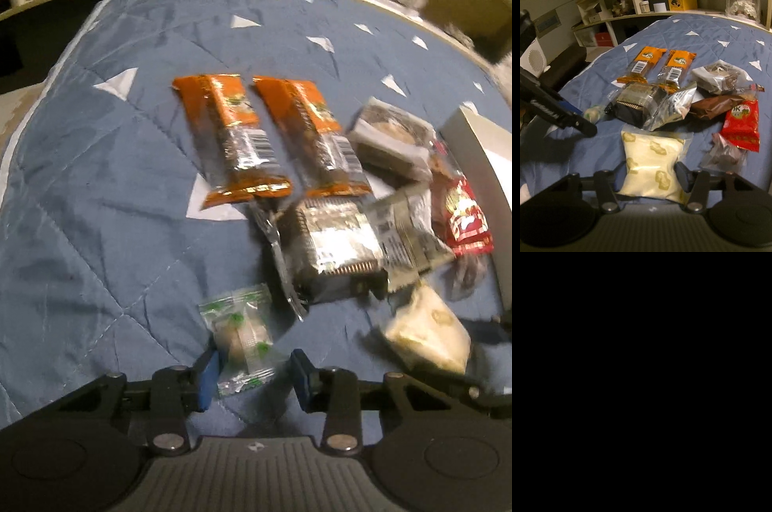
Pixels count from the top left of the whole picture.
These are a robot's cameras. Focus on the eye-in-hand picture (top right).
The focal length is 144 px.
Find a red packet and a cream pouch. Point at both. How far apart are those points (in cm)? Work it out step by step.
Red packet: pixel (742, 124), depth ~ 14.8 cm
Cream pouch: pixel (652, 165), depth ~ 13.1 cm
Offset across the image ~ 11.4 cm
Depth offset = 14.8 - 13.1 = 1.7 cm
Straight-line distance = sqrt(offset across the image**2 + depth offset**2) = sqrt(11.4**2 + 1.7**2) = 11.5 cm
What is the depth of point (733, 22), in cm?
36.0
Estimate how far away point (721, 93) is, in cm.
18.8
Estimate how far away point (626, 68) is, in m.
0.269
